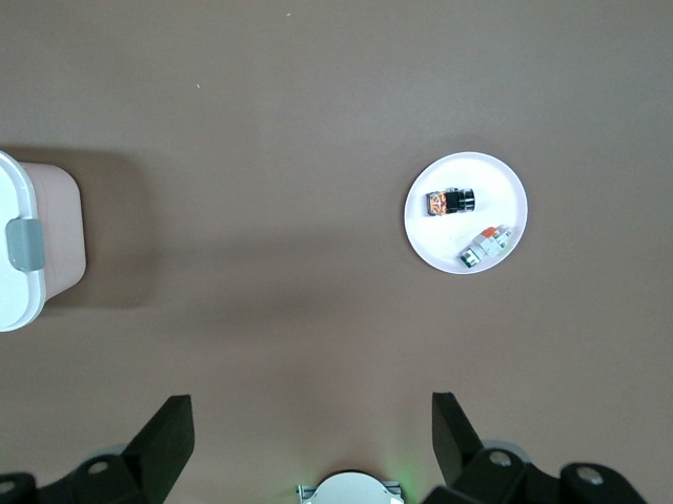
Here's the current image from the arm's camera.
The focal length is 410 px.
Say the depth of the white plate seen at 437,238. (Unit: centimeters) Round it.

63 centimeters

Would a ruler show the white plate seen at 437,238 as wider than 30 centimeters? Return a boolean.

False

